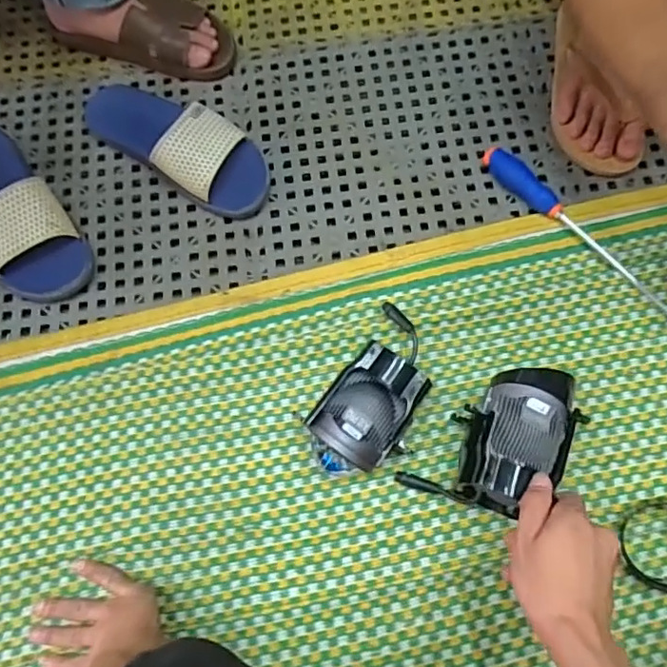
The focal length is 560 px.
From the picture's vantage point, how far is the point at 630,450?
595 millimetres

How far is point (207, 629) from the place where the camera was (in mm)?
550

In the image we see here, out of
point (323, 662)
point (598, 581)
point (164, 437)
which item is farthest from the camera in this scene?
point (164, 437)

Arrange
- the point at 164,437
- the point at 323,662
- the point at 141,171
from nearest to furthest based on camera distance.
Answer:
the point at 323,662, the point at 164,437, the point at 141,171

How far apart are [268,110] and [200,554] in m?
0.544

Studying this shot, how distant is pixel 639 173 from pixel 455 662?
0.596 m

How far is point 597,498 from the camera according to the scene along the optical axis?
0.581m

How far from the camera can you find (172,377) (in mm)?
616

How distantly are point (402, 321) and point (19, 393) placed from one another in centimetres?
42.5

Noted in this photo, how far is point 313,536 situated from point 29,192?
49.2cm

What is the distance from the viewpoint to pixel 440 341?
634 mm

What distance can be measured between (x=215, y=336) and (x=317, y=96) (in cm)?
35.3

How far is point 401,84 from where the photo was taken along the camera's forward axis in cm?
74.4

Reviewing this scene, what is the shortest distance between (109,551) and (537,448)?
1.407 ft

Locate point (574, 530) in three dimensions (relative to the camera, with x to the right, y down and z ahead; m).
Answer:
(0.187, 0.153, 0.445)

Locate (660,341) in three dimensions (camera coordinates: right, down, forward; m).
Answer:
(0.357, 0.008, 0.623)

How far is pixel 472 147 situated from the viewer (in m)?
0.715

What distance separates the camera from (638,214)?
2.234 ft

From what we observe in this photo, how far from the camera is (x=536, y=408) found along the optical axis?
1.745ft

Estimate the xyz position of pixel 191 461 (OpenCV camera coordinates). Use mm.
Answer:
(-150, 136, 598)

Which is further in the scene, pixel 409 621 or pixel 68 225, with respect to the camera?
pixel 68 225

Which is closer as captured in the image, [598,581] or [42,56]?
[598,581]

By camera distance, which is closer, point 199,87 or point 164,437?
point 164,437
